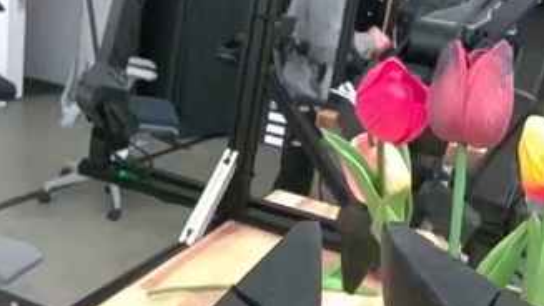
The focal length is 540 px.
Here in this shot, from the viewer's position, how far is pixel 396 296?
0.091 m

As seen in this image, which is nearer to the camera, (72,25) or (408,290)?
(408,290)

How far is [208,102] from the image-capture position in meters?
3.664

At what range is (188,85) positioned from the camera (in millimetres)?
3588

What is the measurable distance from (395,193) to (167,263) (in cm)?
40.8

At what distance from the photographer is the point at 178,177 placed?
35.13 inches

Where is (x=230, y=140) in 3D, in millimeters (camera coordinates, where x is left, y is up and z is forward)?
(58, 18, 794)

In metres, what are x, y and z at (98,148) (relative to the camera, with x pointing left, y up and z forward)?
(0.277, 0.006, 0.897)

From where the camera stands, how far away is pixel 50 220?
2.719 meters

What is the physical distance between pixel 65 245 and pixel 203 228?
6.443 ft

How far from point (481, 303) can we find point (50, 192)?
3194 millimetres

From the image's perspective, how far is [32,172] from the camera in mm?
3286

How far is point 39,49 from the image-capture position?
14.669 feet

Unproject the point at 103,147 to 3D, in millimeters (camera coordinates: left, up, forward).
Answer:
(269, 9, 894)

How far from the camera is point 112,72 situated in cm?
84.8

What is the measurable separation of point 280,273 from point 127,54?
2.713ft

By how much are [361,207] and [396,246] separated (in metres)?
0.398

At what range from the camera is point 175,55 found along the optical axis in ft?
11.615

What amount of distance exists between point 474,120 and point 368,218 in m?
0.247
